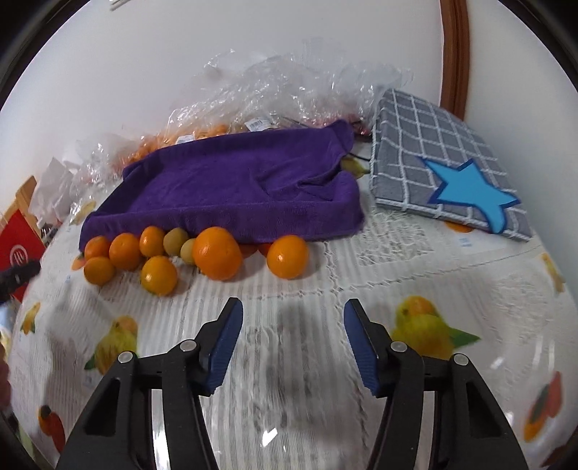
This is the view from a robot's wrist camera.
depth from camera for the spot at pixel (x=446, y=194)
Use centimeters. 20.5 cm.
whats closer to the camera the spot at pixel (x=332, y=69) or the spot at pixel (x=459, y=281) The spot at pixel (x=459, y=281).
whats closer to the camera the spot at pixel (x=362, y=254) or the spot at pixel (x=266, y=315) The spot at pixel (x=266, y=315).
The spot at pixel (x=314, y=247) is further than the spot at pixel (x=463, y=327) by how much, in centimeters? 7.1 cm.
